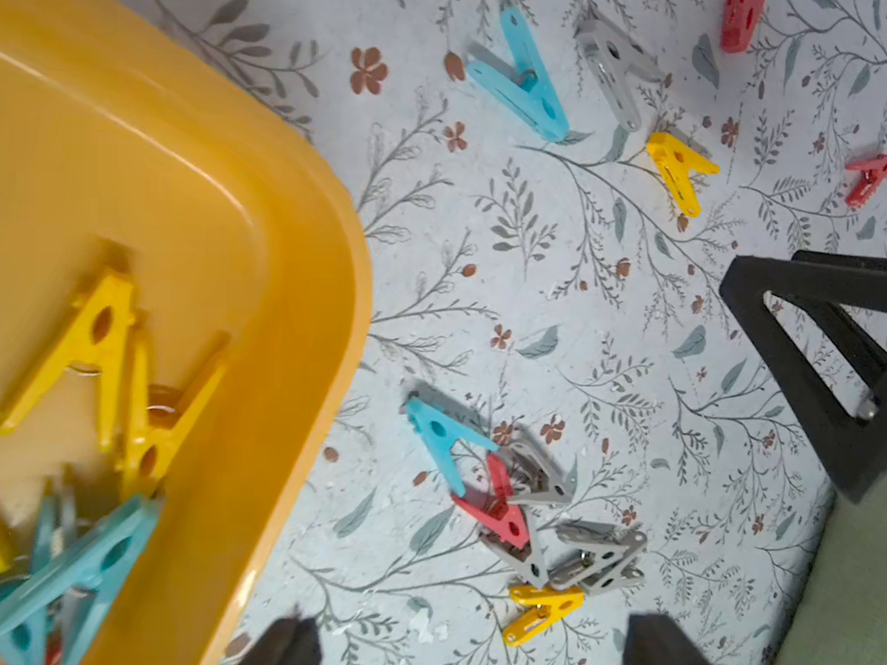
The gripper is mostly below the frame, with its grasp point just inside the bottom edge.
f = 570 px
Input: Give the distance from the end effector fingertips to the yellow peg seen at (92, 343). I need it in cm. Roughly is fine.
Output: 15
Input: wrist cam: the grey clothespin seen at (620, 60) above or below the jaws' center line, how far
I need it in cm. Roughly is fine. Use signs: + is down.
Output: -7
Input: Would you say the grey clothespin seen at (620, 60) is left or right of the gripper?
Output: right
